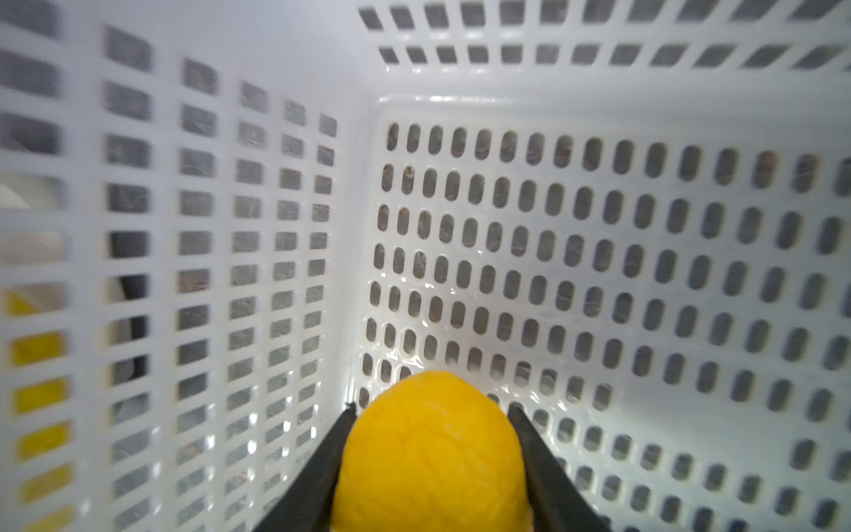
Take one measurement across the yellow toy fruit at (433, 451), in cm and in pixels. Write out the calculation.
Real size ≈ 4.3 cm
Edges: (343, 451), (521, 451)
Apparent size = 521 − 343 = 178 px
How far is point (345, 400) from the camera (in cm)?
15.0
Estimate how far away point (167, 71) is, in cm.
7.4
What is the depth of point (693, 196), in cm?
9.5
